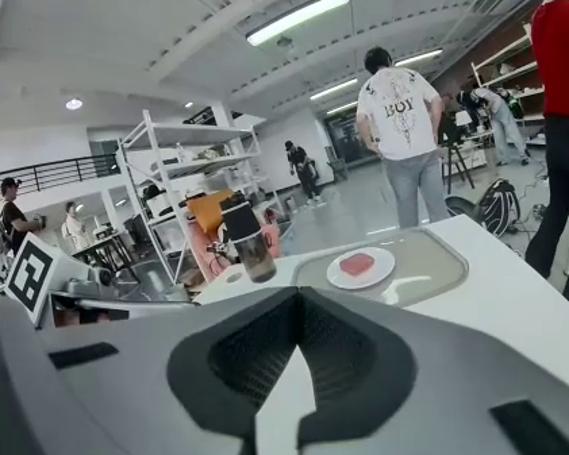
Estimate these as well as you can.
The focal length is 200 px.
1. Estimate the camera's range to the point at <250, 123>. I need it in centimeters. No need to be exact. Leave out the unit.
545
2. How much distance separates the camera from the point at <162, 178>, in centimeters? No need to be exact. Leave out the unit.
167
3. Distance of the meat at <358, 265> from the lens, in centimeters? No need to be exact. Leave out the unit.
44
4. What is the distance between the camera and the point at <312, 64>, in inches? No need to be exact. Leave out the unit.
118
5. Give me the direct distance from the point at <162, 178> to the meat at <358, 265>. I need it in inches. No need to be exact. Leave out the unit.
72
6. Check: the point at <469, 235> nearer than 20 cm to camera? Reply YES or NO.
NO
